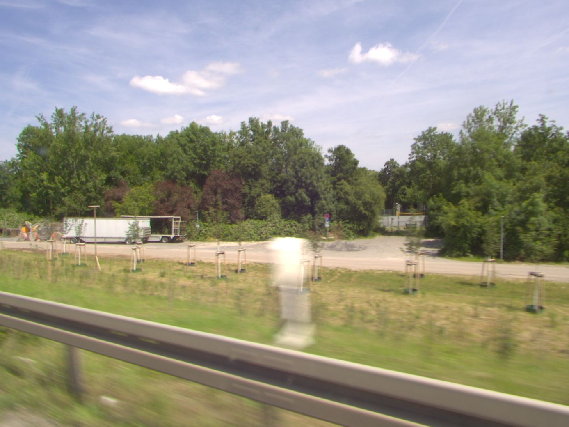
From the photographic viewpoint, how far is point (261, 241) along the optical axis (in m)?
55.2

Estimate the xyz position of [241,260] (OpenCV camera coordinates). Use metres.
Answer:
(-4.00, 4.24, 37.97)

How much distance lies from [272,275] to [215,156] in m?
38.8

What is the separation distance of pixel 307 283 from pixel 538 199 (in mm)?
22902

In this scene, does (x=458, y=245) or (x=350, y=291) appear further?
(x=458, y=245)

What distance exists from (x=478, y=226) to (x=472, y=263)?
440cm

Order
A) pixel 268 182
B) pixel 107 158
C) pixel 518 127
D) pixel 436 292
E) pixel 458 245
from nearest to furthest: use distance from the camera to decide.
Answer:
pixel 436 292
pixel 458 245
pixel 518 127
pixel 268 182
pixel 107 158

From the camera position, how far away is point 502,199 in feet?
129

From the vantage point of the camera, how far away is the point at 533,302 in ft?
68.8

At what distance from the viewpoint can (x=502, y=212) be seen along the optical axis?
3809 centimetres

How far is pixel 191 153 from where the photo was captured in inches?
2609

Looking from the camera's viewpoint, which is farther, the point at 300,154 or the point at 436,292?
the point at 300,154

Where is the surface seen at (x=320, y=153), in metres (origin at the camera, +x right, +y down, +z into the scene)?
(5.46, -8.63, 60.58)

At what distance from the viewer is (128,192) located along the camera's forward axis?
59616 mm

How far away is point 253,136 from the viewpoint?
224 ft

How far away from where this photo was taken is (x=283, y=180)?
66.1 metres

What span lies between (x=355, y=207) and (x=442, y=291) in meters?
38.2

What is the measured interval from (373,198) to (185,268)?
108ft

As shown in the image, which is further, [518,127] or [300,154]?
[300,154]

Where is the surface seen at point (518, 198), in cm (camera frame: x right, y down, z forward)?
(2425, -151, 4117)

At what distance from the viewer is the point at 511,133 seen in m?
50.8

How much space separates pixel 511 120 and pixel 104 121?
62.1 m

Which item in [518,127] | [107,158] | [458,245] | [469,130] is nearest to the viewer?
[458,245]
